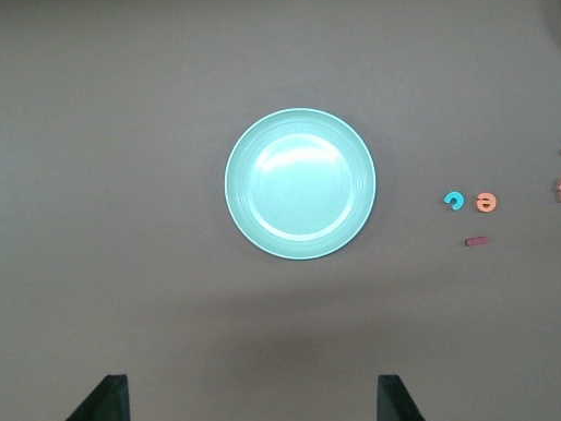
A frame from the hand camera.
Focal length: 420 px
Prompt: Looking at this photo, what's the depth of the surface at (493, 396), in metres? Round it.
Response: That's 0.58 metres.

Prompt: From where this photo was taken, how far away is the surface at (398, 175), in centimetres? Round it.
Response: That's 57 centimetres.

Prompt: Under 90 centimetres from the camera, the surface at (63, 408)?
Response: yes

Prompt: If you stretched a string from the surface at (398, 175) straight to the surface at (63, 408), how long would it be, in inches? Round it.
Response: Just about 23 inches.

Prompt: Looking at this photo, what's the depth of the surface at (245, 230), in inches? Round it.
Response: About 22 inches.

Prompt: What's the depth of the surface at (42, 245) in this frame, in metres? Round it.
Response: Around 0.60 metres.

